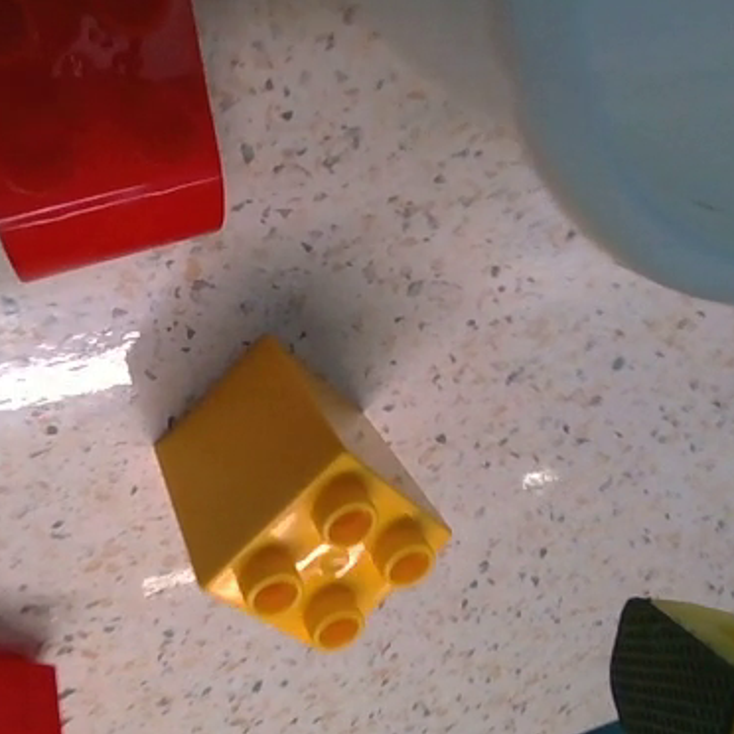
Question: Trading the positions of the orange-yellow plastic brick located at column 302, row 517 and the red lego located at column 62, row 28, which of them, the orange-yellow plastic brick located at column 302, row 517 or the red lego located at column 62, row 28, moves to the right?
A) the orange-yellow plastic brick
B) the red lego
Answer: B)

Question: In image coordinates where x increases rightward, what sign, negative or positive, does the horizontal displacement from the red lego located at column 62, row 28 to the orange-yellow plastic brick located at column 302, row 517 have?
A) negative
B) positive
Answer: B)

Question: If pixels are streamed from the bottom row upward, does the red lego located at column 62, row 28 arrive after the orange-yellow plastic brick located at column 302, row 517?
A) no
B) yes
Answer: B)

